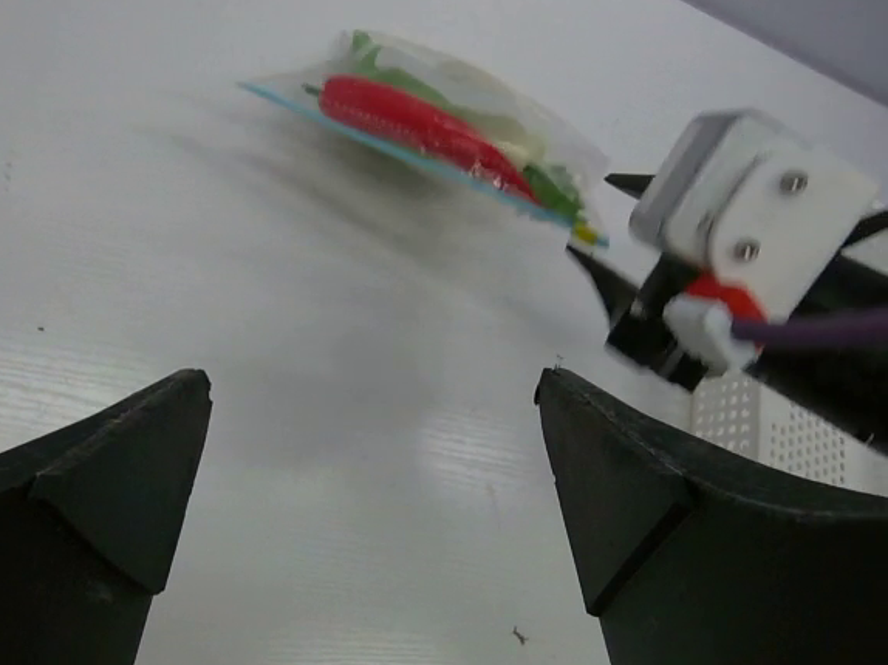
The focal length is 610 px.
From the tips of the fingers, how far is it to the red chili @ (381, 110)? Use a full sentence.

The separation between the fingertips and the red chili @ (381, 110) measures 0.240 m.

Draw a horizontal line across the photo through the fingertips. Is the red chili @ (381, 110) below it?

No.

